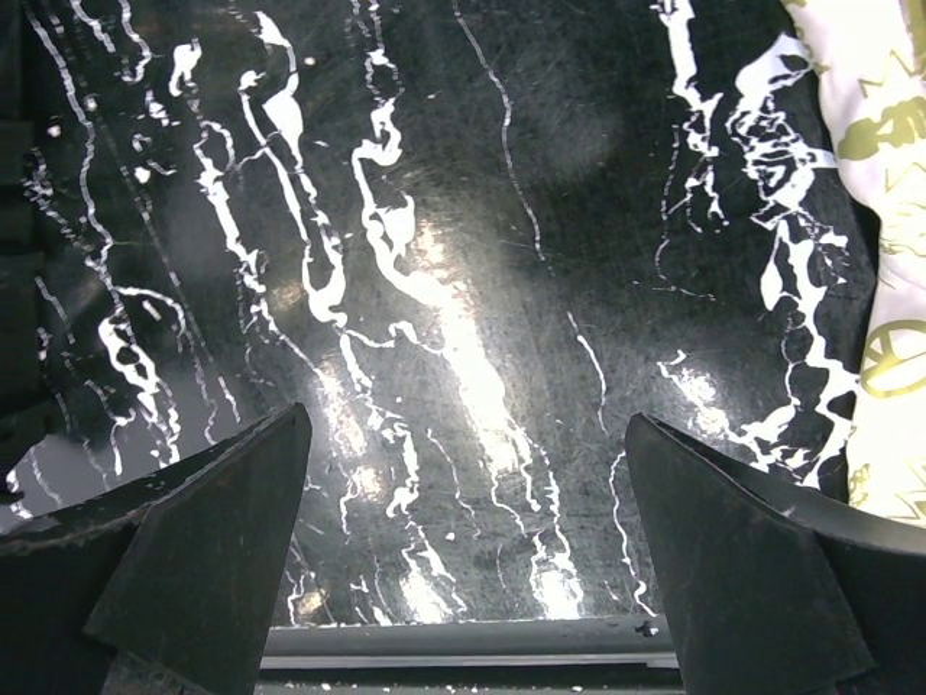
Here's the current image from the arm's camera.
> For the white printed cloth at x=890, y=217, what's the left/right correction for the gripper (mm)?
Right by 114 mm.
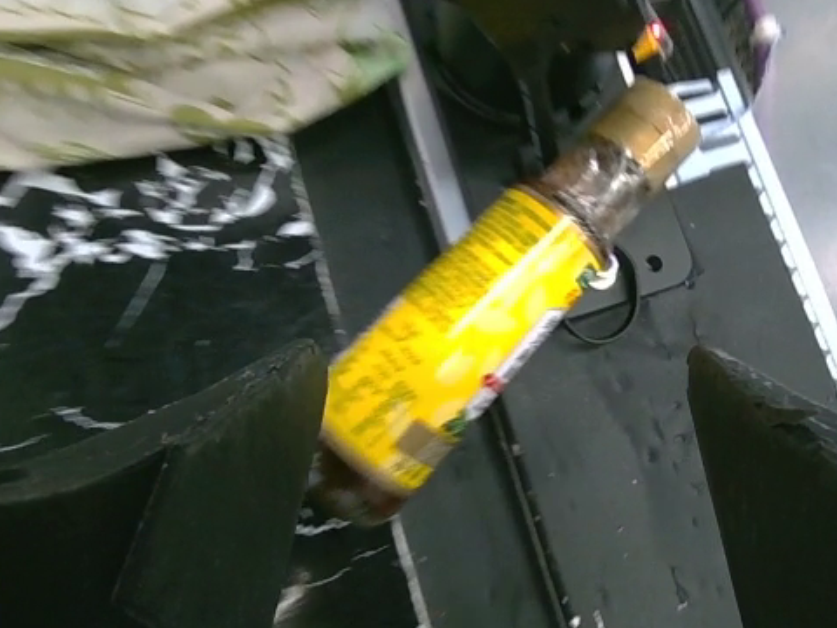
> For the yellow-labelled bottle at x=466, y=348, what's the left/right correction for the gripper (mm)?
Left by 13 mm.
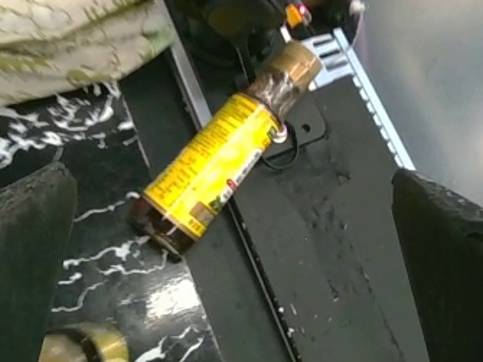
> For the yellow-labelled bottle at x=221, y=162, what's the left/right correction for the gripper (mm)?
Left by 13 mm.
